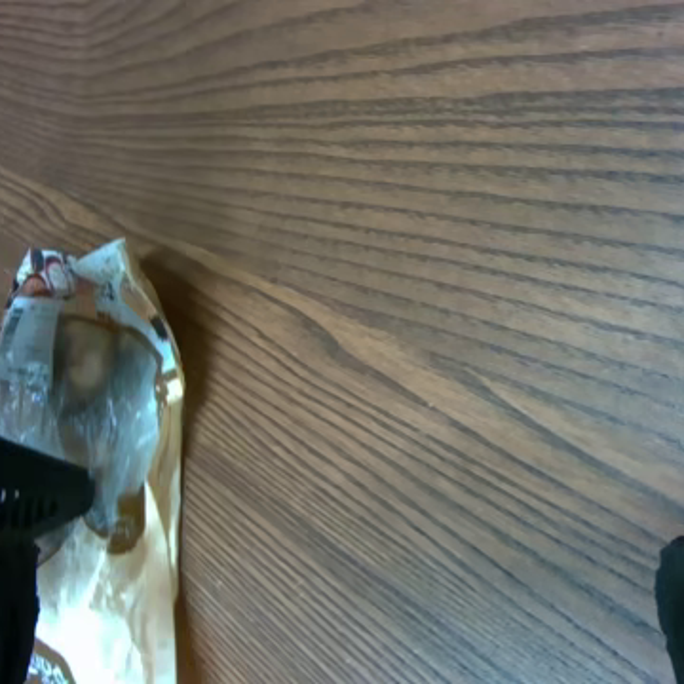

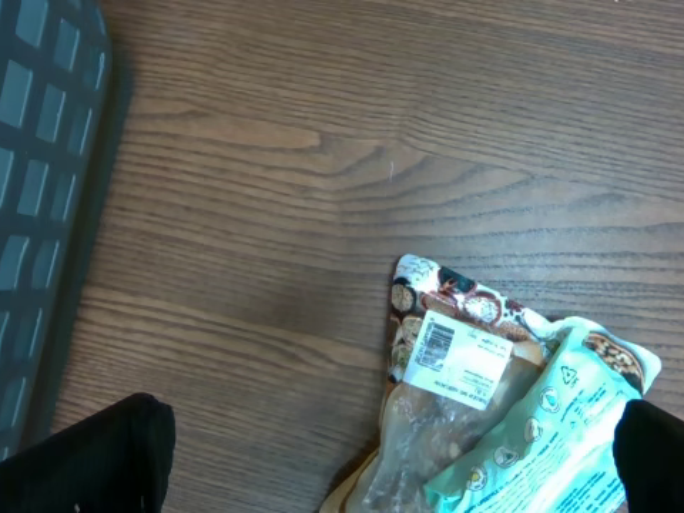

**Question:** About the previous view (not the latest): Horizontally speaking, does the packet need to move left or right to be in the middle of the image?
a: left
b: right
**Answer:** b

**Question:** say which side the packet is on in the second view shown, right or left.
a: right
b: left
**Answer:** a

